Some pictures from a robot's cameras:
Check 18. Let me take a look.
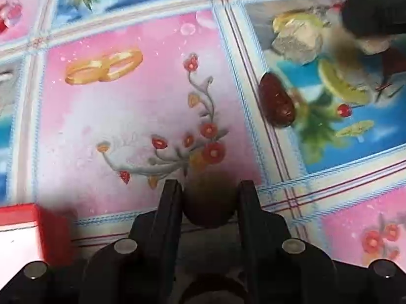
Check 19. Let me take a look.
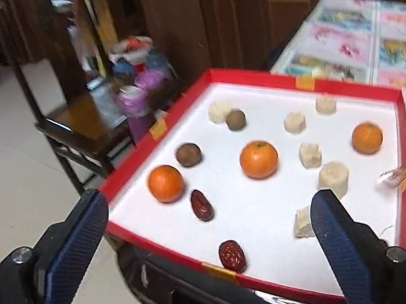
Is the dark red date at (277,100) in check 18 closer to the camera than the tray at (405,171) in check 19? yes
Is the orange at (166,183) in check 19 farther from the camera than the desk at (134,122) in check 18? yes
